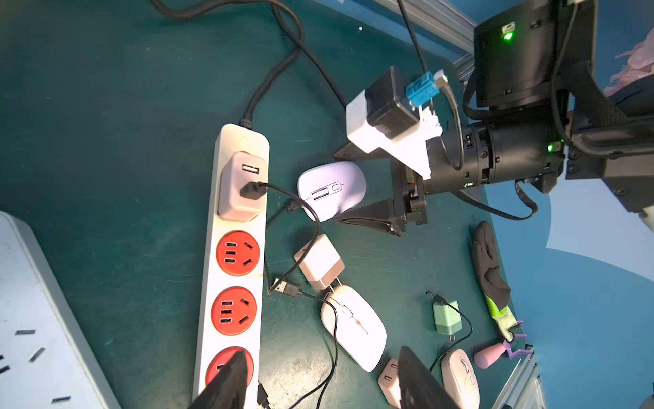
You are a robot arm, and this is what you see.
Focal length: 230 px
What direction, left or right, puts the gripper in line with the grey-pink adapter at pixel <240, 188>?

left

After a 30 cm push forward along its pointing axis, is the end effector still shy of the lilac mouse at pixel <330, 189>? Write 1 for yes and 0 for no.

0

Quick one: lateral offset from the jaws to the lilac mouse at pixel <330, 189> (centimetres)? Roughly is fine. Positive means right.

1

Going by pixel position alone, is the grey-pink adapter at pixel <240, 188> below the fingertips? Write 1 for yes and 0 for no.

0

